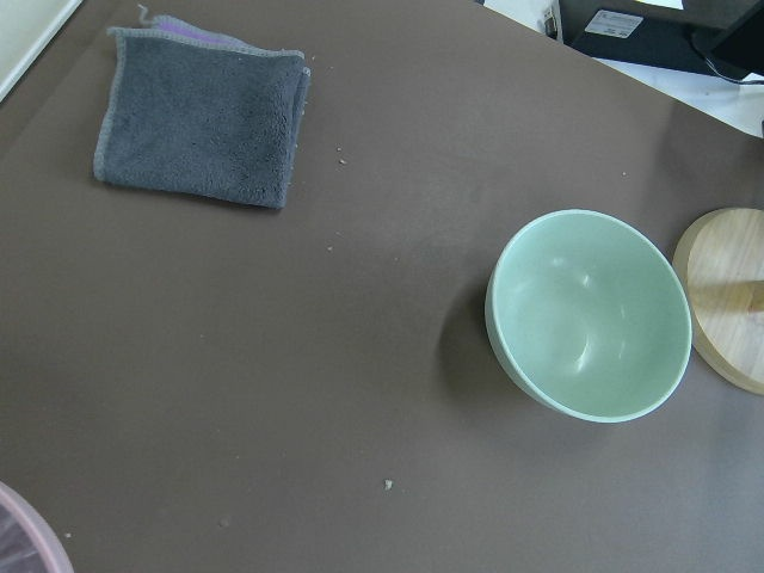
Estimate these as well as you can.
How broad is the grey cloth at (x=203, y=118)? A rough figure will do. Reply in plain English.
Close to 0.13m.
